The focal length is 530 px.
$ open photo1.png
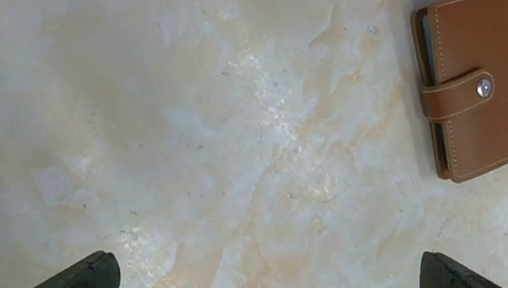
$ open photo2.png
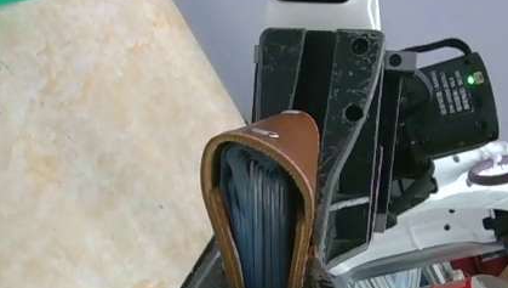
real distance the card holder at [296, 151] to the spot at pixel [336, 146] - 4 in.
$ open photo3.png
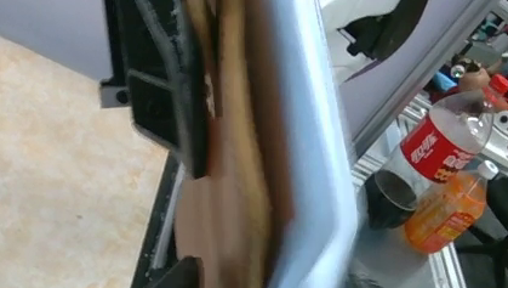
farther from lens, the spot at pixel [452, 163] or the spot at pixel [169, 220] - The spot at pixel [452, 163].
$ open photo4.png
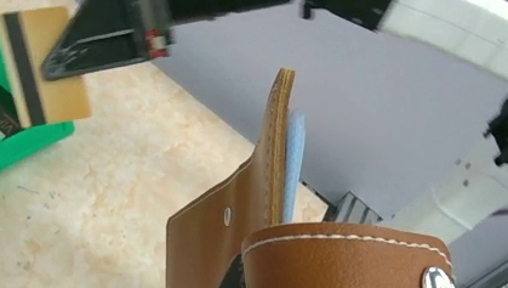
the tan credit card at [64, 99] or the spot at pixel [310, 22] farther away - The spot at pixel [310, 22].
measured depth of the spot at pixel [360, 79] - 34 in.
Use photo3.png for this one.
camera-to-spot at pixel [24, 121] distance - 28 in.
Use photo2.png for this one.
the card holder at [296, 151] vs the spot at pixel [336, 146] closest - The card holder at [296, 151].
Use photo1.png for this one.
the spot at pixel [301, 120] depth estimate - 11 in.
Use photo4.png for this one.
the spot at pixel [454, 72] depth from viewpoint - 32 in.
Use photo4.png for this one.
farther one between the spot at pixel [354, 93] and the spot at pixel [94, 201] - The spot at pixel [354, 93].
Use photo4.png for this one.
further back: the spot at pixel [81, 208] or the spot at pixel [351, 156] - The spot at pixel [351, 156].
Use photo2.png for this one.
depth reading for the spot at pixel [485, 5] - 29 in.
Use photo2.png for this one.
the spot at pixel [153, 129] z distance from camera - 27 in.
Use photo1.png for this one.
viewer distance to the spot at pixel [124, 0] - 9 in.
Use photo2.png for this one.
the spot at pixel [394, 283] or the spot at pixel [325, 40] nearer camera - The spot at pixel [325, 40].
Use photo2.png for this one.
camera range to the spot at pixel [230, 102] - 34 in.
